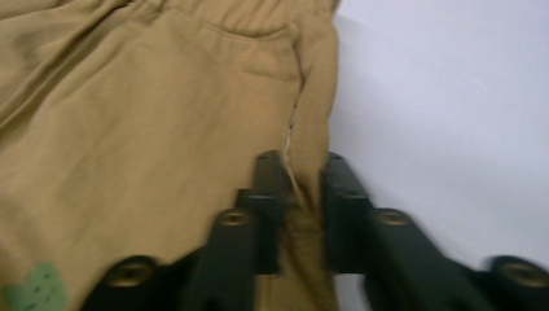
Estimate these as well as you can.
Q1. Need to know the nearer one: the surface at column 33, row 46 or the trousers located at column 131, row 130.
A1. the trousers located at column 131, row 130

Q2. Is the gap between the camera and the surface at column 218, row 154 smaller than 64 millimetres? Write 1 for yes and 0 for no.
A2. 0

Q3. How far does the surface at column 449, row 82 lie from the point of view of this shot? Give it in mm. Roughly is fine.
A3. ~138 millimetres

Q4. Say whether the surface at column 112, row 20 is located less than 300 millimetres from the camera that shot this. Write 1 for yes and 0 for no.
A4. 1

